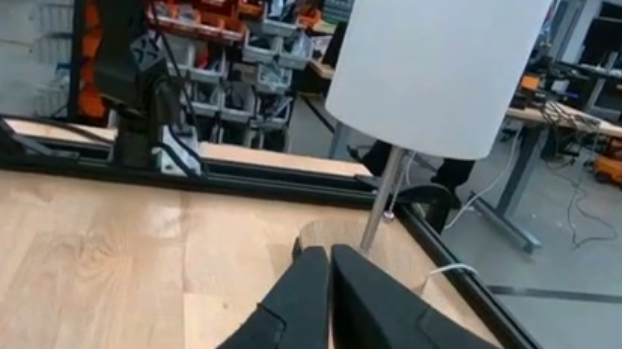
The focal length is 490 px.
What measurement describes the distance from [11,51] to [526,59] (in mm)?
4000

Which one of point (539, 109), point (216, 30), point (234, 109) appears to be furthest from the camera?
point (539, 109)

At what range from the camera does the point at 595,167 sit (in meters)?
4.20

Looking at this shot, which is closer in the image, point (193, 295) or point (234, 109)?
point (193, 295)

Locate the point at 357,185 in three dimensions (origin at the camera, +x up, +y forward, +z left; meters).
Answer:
(-0.017, 0.727, -0.067)

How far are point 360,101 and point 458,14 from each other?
99 mm

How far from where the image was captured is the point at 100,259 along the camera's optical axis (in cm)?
44.0

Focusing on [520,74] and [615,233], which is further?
[615,233]

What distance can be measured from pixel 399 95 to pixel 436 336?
346mm

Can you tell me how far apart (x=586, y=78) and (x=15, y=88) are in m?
4.55

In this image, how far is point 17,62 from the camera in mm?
3307

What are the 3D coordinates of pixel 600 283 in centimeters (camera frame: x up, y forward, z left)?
(-55.7, 258.2, -146.6)

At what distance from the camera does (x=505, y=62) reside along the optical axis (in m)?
0.39

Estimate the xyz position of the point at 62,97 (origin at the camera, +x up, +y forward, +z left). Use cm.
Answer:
(42.4, 258.0, 135.7)

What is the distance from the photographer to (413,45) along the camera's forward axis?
0.39 meters

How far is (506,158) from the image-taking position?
3.75 meters

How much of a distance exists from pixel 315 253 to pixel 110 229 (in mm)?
443

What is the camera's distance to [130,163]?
590mm

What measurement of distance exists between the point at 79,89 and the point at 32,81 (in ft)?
3.12

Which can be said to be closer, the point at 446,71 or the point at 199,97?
the point at 446,71

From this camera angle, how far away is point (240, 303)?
435mm

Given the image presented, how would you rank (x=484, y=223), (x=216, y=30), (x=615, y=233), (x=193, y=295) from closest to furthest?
(x=193, y=295)
(x=216, y=30)
(x=484, y=223)
(x=615, y=233)

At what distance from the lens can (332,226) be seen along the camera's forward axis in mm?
551
